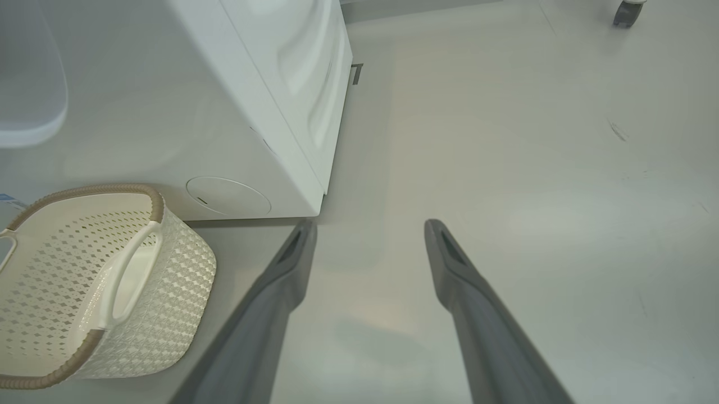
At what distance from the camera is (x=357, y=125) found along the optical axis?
22.81 inches

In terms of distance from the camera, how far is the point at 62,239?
1.442 ft

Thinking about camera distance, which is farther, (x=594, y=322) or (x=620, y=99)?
(x=620, y=99)

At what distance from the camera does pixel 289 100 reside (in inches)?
13.18

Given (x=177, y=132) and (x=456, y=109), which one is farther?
(x=456, y=109)

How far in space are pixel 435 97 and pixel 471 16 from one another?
0.368 metres

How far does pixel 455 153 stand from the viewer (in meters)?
0.471

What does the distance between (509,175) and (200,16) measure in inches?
16.55

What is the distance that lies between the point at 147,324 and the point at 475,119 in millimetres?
576

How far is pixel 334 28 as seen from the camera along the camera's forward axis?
0.530 m

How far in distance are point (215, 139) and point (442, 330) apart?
1.078 feet

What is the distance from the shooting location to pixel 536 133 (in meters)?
0.453

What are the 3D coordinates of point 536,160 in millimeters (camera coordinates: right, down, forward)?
(277, -101, 423)

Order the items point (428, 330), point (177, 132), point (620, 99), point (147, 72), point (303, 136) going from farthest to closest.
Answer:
1. point (620, 99)
2. point (303, 136)
3. point (428, 330)
4. point (177, 132)
5. point (147, 72)

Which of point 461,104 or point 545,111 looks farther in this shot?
point 461,104

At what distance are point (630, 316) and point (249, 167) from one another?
0.452 metres

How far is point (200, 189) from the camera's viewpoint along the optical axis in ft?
1.237

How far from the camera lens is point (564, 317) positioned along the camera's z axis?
30.0 cm

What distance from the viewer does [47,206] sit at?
401 mm

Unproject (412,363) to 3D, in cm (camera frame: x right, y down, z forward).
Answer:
(6.3, 15.7, 31.6)

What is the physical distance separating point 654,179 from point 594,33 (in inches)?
16.54

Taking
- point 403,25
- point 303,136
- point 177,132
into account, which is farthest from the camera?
point 403,25

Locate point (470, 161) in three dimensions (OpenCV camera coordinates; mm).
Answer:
(186, -106, 453)
